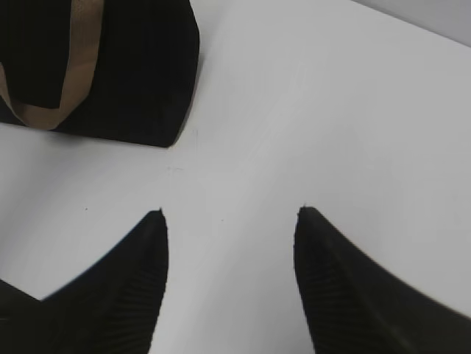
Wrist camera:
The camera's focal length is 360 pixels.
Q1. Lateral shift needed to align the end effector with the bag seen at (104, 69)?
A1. Left: 123 mm.

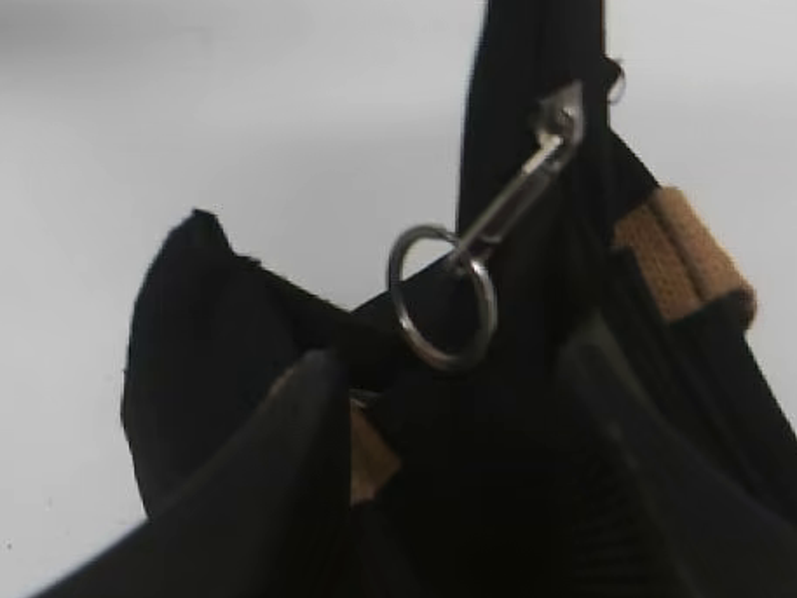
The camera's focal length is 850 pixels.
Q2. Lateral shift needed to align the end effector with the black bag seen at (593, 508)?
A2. Right: 15 mm.

